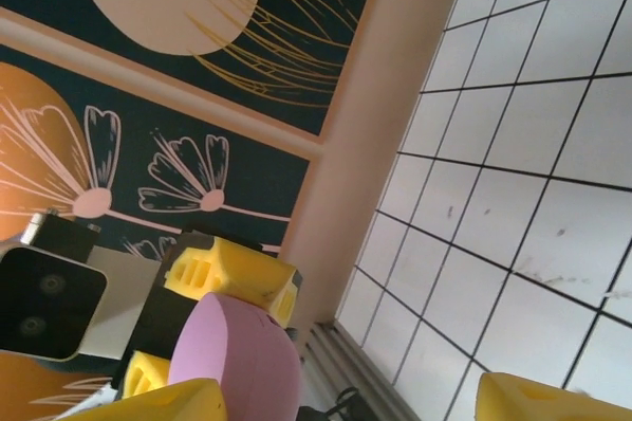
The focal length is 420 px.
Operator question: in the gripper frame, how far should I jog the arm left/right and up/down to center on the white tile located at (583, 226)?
Right by 0.213 m, down by 0.078 m.
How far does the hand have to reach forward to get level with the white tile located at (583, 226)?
0.265 m.
